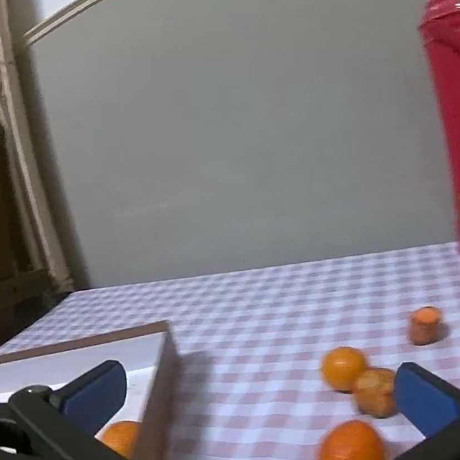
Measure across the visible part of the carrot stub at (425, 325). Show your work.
Real size ≈ 3.1 cm
Endpoints: (425, 306), (425, 344)
Apparent size = 344 - 306 = 38 px
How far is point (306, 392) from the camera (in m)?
0.30
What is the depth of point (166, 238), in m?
0.71
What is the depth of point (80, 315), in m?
0.61
